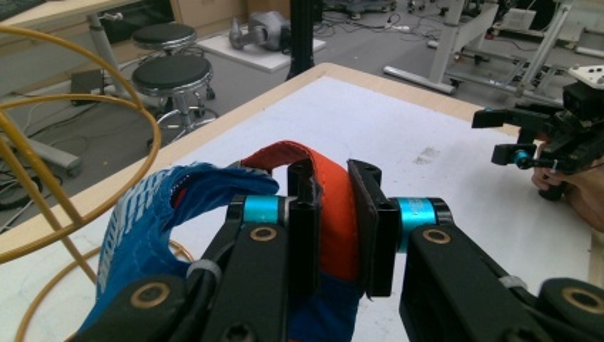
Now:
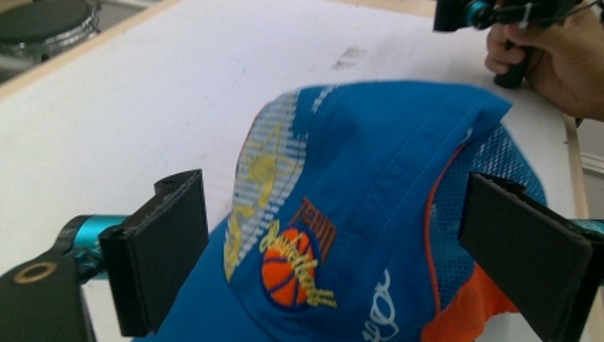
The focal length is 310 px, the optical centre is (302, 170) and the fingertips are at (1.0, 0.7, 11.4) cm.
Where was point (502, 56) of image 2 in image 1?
[543, 179]
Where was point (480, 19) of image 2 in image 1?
[522, 163]
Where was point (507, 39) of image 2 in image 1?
[544, 174]
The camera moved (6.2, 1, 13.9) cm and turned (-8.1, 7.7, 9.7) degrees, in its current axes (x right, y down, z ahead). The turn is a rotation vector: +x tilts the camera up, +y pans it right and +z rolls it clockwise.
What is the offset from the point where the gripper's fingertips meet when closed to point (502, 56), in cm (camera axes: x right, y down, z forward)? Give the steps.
Match in image 1: (543, 179)
Lens distortion: small
Corrected for the turn = (543, 179) rotated by (8.1, -7.7, -9.7) degrees = (480, 102)
Disparity in y = 102 − 56 = 46 px
Pixels from centre = 102 − 170 = -68 px
Depth = (focal length × move down − pixels from centre × move ahead) ÷ disparity = (310 × 1 − (-68) × 13.9) ÷ 46 = (310 − (-945.2)) ÷ 46 = 1255.2 ÷ 46 = 27.3 cm
Right of the camera ≈ 17.8 cm
Down from the camera ≈ -10.2 cm
Offset = (right, down, depth) − fingertips = (17.8, -10.2, 27.3) − (1.0, 0.7, 11.4) = (16.8, -10.9, 15.9) cm
Between the fingers? no
